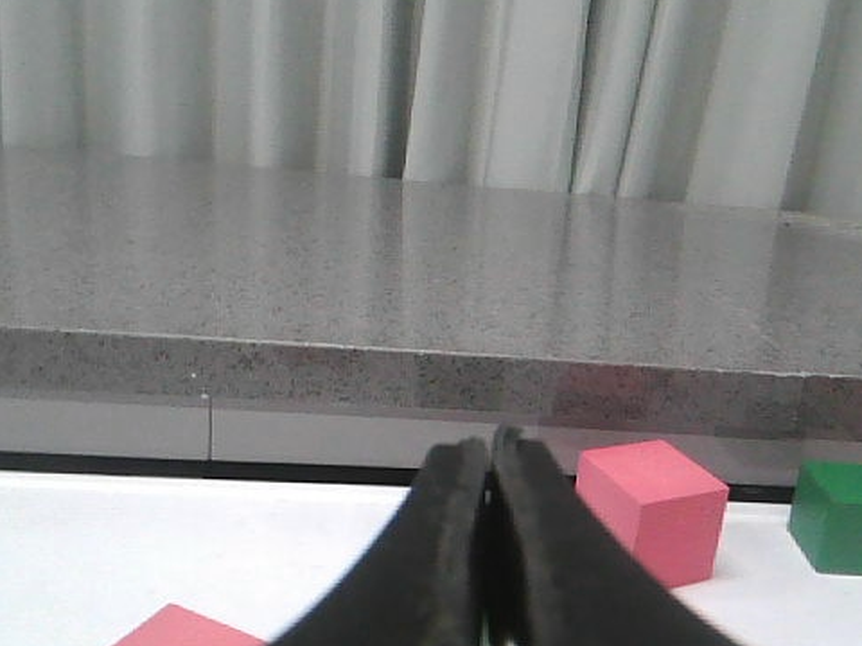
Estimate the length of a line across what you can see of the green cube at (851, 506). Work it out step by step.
True span ~ 6.6 cm
Endpoints: (845, 573), (856, 464)
Span in the image = sqrt((856 - 845)**2 + (573 - 464)**2) = 110 px
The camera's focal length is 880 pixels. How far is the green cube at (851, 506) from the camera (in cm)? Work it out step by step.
Depth = focal length * true span / span in the image = 880 * 6.6 / 110 = 52.8 cm
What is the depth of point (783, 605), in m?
0.487
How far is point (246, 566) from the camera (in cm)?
47.6
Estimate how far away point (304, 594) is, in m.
0.458
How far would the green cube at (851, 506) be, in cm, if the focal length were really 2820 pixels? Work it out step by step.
Depth = focal length * true span / span in the image = 2820 * 6.6 / 110 = 169.2 cm
